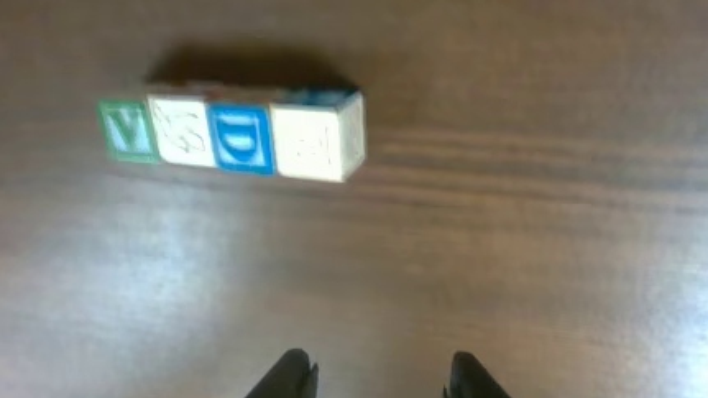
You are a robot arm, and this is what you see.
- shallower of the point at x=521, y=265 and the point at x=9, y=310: The point at x=521, y=265
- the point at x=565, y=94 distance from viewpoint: 204 mm
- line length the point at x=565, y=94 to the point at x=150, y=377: 326 mm
